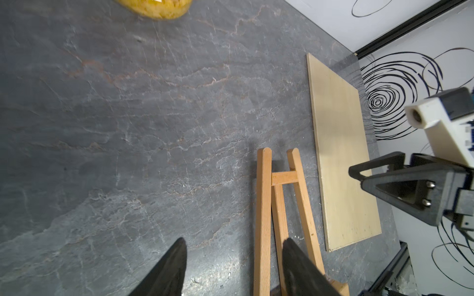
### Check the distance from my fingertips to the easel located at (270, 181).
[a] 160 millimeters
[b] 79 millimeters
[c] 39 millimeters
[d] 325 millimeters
a

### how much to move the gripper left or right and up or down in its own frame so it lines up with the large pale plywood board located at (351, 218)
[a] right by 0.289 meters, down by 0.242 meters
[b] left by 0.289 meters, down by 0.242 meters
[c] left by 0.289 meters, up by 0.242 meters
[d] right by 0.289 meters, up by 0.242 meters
a

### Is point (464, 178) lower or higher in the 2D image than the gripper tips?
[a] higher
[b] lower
a

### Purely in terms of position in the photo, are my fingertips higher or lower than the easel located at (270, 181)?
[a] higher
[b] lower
b

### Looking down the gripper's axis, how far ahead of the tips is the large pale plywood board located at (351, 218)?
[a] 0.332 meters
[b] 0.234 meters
b

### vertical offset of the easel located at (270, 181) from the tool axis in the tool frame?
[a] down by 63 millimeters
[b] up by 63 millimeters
a

